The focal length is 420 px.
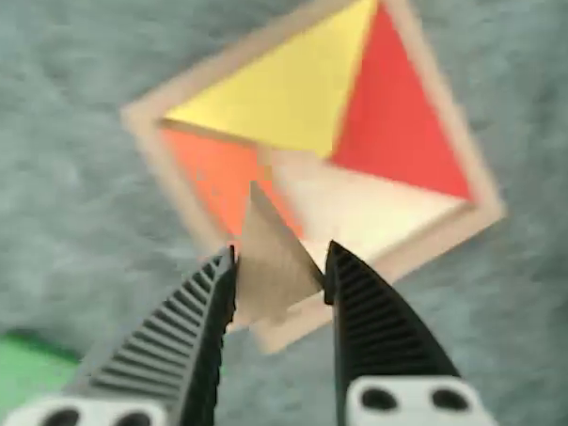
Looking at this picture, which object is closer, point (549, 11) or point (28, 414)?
point (28, 414)

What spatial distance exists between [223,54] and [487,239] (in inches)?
5.52

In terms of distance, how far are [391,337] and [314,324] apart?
0.325 feet

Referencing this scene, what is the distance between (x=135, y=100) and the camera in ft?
0.570

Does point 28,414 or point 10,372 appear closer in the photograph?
point 28,414

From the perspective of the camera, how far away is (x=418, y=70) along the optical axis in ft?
0.563

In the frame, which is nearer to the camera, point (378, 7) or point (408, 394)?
point (408, 394)

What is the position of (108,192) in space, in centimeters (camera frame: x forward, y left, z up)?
(17.8, 7.3, 0.9)

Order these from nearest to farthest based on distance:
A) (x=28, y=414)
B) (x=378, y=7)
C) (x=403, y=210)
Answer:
(x=28, y=414)
(x=378, y=7)
(x=403, y=210)

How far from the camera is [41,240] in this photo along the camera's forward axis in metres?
0.179

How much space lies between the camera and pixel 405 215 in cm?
18.7

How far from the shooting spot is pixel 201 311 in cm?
9.9

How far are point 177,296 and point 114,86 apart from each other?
109 mm

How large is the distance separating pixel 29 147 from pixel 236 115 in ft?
0.281

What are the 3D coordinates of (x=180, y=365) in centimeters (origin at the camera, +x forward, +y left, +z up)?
(8.4, 2.0, -3.0)

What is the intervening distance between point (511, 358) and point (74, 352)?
0.658 feet

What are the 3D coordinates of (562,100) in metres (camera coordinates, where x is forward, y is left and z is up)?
(0.186, -0.122, 0.049)

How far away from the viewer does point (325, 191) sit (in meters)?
0.183

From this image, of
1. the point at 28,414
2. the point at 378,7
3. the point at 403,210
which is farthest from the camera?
the point at 403,210

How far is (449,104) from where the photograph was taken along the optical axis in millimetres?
175

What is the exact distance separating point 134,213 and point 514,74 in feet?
0.569

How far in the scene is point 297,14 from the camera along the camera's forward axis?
0.540 ft

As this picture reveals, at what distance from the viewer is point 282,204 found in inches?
7.11
